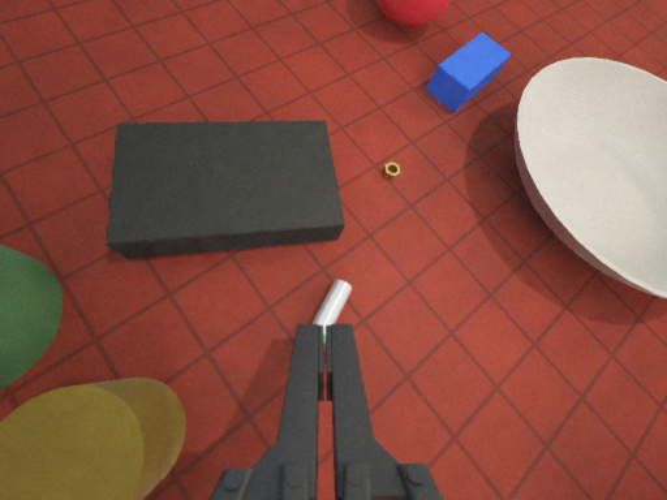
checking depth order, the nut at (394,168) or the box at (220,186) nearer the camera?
The box.

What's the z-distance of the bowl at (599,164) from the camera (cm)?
22.5 centimeters.

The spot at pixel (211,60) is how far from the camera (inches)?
8.2 inches.

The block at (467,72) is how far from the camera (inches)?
8.3 inches.

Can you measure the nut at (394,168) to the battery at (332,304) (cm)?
10.2 centimeters.

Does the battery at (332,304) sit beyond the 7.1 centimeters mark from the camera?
Yes.

